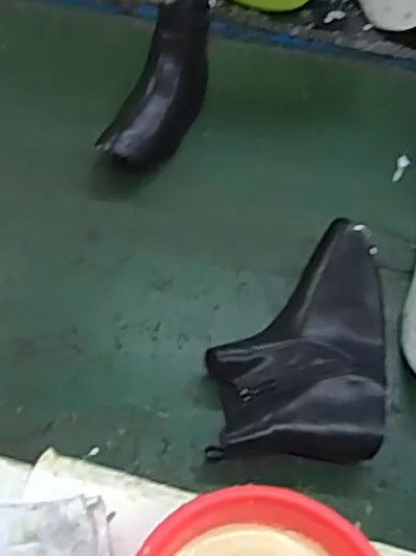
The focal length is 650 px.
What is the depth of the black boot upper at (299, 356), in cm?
64.0
